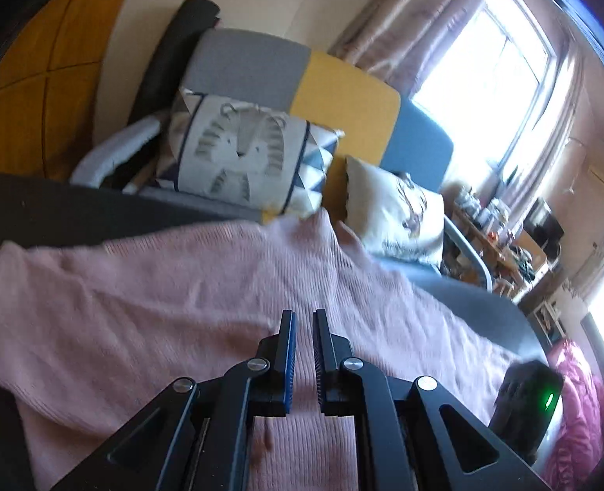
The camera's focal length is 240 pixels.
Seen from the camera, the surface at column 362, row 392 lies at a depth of 6.2 cm.
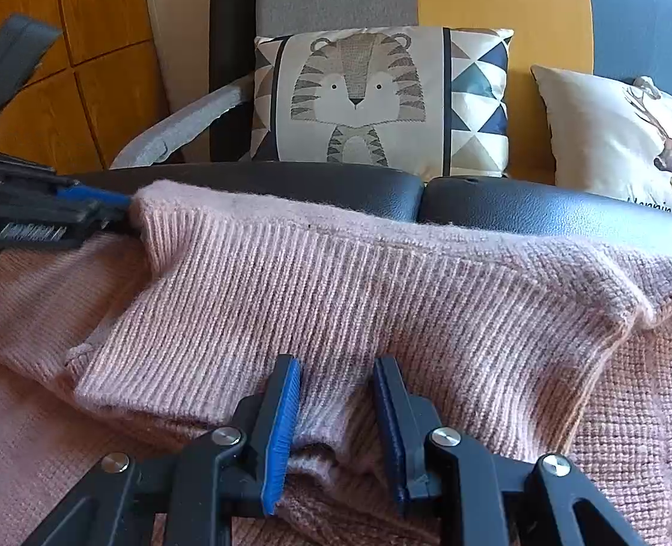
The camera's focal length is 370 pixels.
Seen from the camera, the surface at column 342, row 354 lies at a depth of 12.3 cm.
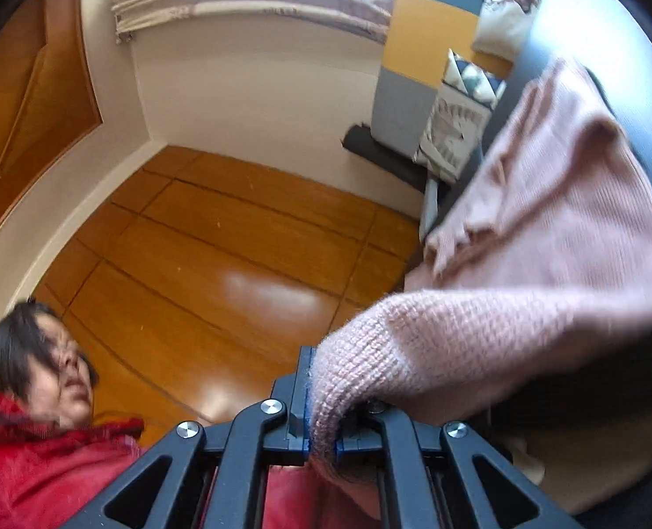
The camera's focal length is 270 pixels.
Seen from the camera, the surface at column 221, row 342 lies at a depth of 108.1 cm.
